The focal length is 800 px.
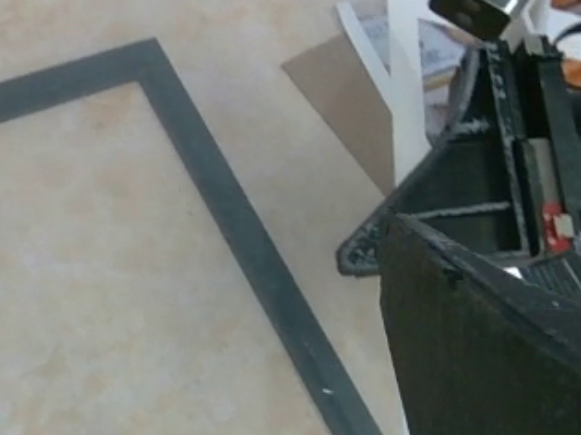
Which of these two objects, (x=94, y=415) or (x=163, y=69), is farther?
(x=163, y=69)

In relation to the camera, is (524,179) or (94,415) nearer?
(524,179)

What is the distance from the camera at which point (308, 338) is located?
0.501 meters

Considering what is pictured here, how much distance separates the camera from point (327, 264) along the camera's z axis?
529 mm

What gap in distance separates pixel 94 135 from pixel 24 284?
0.110 meters

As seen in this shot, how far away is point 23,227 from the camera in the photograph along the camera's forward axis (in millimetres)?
460

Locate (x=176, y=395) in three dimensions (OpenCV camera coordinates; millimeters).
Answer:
(-66, 100, 458)

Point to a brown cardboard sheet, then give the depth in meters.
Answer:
(329, 89), 0.589 meters

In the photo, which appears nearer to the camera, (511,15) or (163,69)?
(511,15)

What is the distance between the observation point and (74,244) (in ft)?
1.539

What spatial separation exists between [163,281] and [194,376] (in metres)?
0.059

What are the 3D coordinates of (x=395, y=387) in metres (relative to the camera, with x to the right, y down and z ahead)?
(0.060, 0.101, 0.511)

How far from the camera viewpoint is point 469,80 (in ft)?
1.236

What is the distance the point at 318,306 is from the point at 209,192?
9.8cm

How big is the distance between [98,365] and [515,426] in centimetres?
37.4

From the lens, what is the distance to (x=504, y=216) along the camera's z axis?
372mm

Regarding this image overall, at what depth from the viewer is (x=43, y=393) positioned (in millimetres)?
429

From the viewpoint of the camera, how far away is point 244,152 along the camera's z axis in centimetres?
54.0
